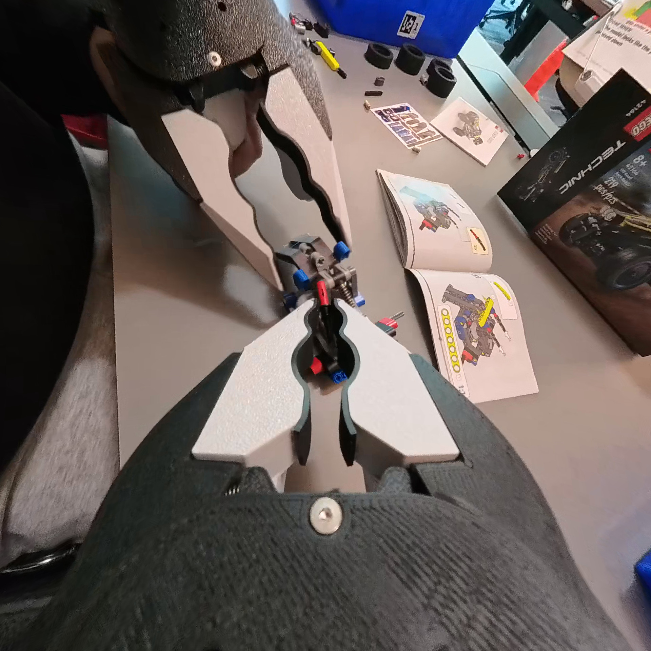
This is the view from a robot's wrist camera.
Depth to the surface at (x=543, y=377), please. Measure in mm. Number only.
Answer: 259
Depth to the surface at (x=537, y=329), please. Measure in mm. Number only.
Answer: 284
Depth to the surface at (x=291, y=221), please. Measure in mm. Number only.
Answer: 247
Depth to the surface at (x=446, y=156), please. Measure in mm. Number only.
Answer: 377
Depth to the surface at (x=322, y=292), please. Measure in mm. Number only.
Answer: 151
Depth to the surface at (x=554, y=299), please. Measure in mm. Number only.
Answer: 314
